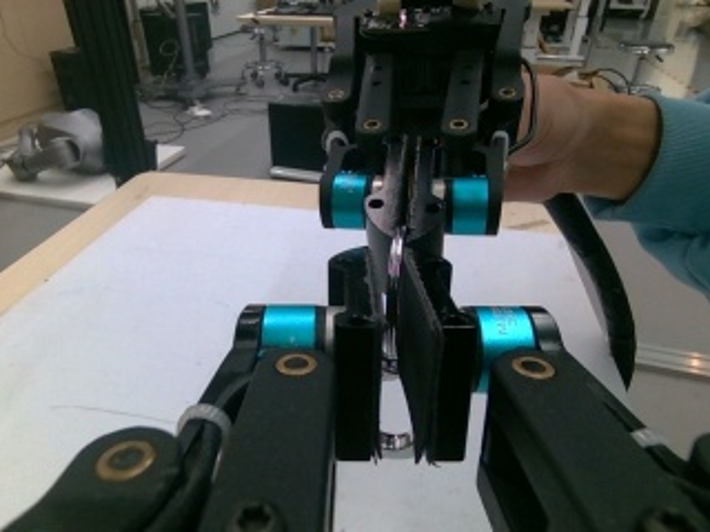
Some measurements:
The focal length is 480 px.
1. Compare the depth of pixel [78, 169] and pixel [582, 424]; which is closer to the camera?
I'd say pixel [582, 424].
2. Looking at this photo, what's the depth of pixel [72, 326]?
About 39 cm.
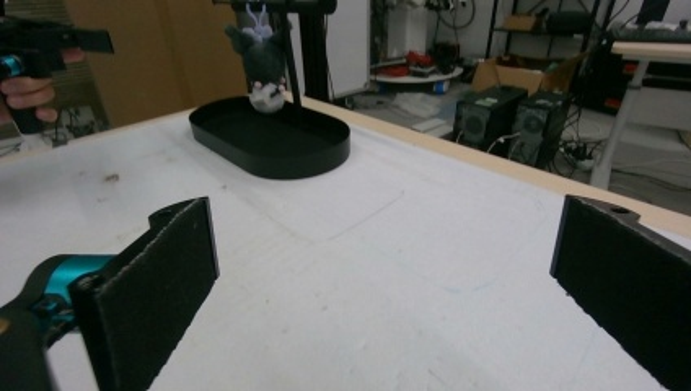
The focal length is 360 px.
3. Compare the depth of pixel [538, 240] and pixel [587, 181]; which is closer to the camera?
I'd say pixel [538, 240].
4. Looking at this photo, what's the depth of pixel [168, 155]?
About 50 cm.
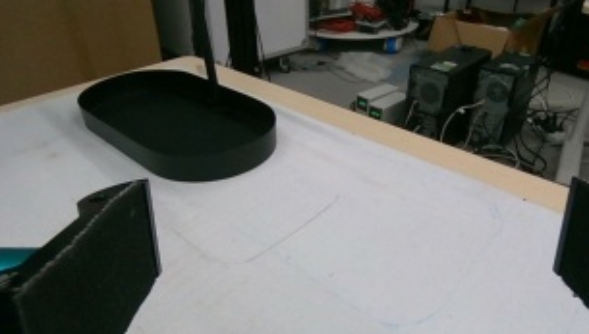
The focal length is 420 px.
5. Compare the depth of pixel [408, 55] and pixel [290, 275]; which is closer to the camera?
I'd say pixel [290, 275].
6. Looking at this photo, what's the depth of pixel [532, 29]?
About 232 cm.
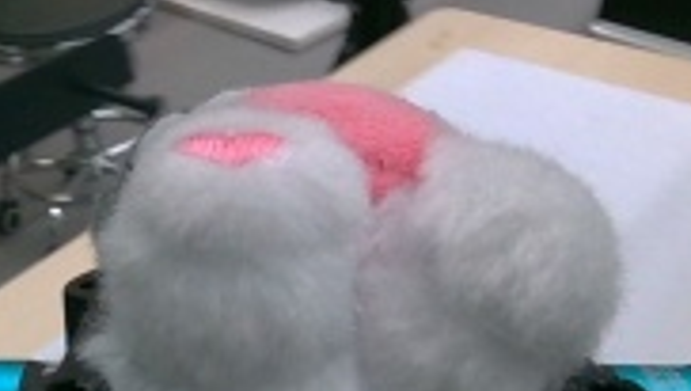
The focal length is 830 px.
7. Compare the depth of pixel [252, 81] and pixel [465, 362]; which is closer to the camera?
I'd say pixel [465, 362].
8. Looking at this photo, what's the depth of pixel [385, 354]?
About 8 cm.
